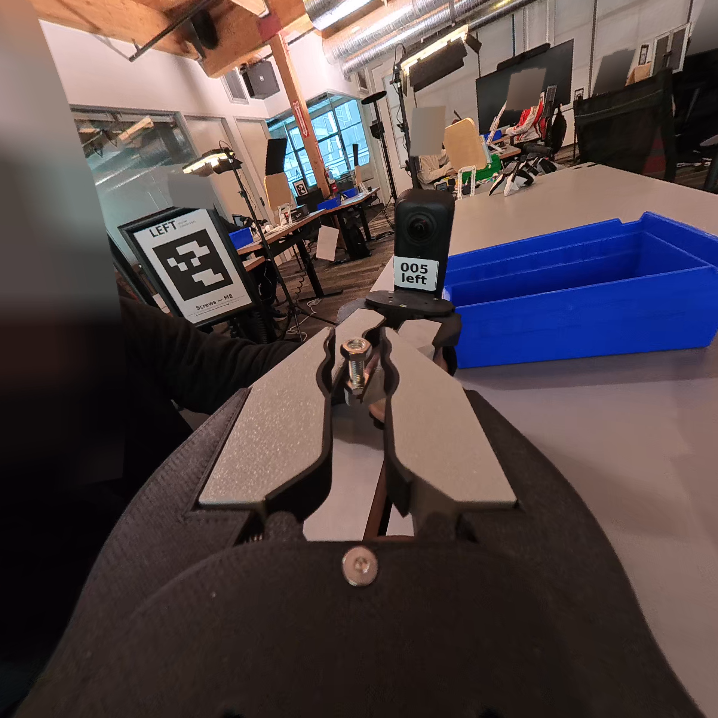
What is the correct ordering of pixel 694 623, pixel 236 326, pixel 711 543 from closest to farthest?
pixel 694 623
pixel 711 543
pixel 236 326

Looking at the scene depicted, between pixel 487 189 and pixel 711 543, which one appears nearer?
pixel 711 543

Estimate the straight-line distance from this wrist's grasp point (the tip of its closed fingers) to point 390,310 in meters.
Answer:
0.09

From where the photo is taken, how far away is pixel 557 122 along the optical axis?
3839mm

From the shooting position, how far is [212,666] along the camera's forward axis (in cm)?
4.0

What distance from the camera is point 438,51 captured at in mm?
1225

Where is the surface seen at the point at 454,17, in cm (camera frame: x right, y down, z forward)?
(146.4, -526.1, 463.4)

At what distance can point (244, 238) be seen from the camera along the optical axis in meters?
2.27

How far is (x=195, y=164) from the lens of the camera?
1.76 meters

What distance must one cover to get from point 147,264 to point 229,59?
17.117 feet

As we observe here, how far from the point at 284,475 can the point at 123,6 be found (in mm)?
5626

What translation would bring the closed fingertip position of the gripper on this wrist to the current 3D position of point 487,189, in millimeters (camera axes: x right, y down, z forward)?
(792, -1027, 1698)

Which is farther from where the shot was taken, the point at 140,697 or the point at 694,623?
the point at 694,623

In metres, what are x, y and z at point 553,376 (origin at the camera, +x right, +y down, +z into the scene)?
(0.236, 0.021, 0.365)

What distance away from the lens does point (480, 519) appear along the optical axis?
61mm

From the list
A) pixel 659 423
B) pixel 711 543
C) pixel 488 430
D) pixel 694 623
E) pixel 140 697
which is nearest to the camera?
pixel 140 697

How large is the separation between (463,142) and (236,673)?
194.2 cm

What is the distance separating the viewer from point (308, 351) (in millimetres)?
112

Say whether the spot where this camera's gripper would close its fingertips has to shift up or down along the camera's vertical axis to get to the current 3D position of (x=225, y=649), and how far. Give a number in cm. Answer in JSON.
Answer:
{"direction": "down", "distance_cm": 5.4}

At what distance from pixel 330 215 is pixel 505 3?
4.61m

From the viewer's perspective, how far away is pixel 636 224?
1.431 feet

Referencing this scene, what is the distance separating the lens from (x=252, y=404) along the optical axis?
3.46 inches

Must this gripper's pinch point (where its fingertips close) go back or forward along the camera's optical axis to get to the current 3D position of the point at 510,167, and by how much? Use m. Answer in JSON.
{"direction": "forward", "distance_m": 1.137}

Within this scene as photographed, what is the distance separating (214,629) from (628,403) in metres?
0.39

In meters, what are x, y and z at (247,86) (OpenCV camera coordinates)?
(-1.811, -4.429, 4.904)

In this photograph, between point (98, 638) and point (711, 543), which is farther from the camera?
point (711, 543)

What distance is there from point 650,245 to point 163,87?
17.990 ft
